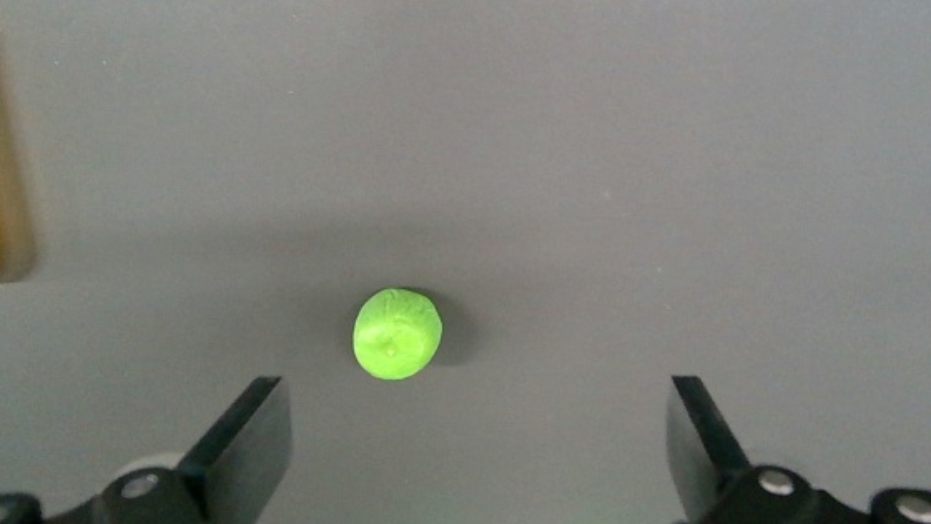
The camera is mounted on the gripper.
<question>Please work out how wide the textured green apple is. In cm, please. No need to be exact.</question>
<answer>8 cm</answer>
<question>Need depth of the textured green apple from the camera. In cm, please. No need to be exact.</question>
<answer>54 cm</answer>
